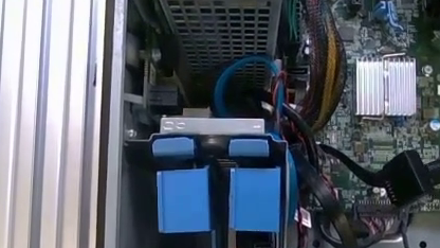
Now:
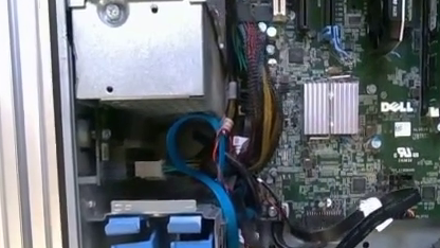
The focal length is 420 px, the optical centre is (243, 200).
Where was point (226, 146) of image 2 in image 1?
[284, 96]
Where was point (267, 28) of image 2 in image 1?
hidden
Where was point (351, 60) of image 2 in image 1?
[405, 41]
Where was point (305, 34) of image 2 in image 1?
[355, 13]
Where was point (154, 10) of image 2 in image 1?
out of view
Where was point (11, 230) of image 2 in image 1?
[18, 218]
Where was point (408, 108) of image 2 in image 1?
out of view
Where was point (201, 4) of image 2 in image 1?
out of view
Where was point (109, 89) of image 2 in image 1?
out of view
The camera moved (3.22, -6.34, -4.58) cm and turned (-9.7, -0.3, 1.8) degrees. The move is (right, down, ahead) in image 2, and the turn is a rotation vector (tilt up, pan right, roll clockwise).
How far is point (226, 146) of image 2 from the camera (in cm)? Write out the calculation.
Match in image 1: (284, 96)
Lens distortion: small
Corrected for the turn = (284, 96) rotated by (9.7, 0.3, -1.8) degrees = (284, 15)
Parallax in y = 15 - 146 = -131 px
Pixels from centre = 15 - 200 = -185 px
Depth = (focal length × move down - pixels from centre × move ahead) / parallax = (420 × (-6.34) - (-185) × (-4.58)) / (-131) = (-2662.8 - 847.3) / (-131) = -3510.1 / (-131) = 26.8 cm
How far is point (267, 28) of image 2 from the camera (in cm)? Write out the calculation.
Match in image 1: hidden, so can't triangulate
Estimated depth ≈ 33.0 cm
